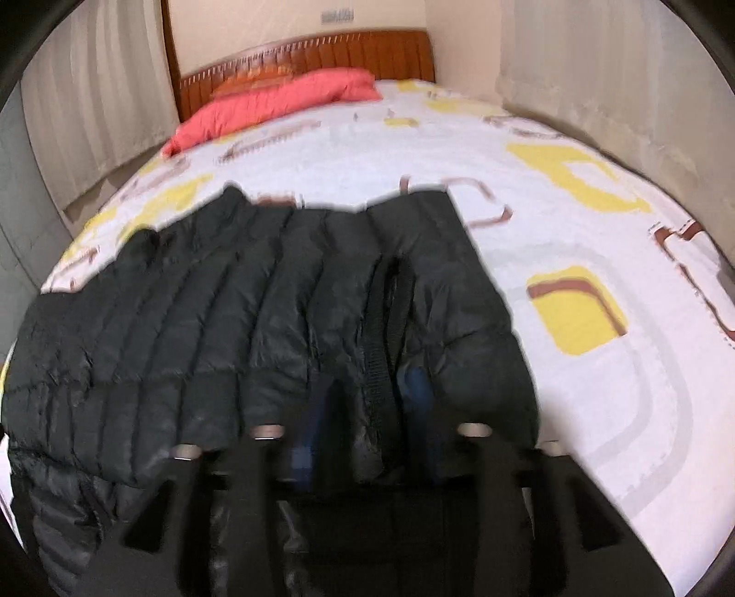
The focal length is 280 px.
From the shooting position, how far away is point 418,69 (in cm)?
103.8

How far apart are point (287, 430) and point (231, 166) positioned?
0.56m

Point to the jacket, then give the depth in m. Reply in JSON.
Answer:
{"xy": [207, 322], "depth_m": 0.169}

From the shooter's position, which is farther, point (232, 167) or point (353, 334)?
point (232, 167)

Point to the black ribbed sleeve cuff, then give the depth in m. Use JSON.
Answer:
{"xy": [386, 322], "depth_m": 0.152}

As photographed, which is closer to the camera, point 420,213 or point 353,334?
point 353,334

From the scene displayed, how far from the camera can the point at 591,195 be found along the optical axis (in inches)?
11.09

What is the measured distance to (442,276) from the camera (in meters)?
0.16

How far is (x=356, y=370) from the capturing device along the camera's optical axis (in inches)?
5.56

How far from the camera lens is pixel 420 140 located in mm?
425

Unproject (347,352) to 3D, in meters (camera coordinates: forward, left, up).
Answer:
(0.149, 0.013, -0.023)

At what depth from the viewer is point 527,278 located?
19.5cm

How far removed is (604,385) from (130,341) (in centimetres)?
33.7

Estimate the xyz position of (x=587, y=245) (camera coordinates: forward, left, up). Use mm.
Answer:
(215, -211, 62)

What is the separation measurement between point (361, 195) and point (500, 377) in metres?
0.25

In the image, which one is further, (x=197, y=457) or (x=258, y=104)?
(x=258, y=104)

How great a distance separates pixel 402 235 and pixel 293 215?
0.12m

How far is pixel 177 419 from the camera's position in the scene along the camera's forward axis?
0.403 ft

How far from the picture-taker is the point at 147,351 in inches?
6.06
